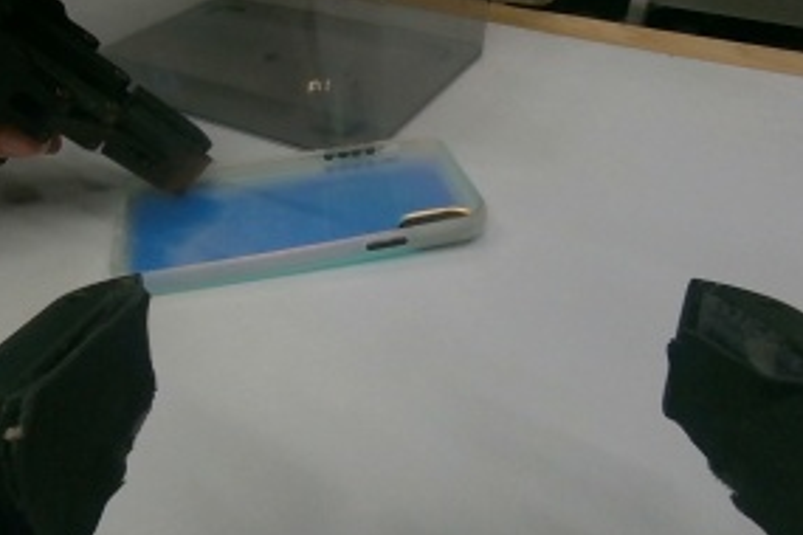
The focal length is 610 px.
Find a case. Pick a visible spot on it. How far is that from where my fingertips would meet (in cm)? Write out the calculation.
Where the fingertips would meet: at (394, 310), depth ≈ 11.2 cm
Case: at (300, 215), depth ≈ 25.8 cm
Ahead = object depth − fingertip depth = 25.8 − 11.2 = 14.6 cm
Right of the fingertips ≈ -2.8 cm
Down from the fingertips ≈ -3.2 cm
Total distance = √(ahead² + right² + down²) = √(14.6² + (-2.8)² + (-3.2)²) = 15.2 cm
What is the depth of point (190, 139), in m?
0.262
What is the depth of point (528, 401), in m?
0.187
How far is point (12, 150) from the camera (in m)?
0.227
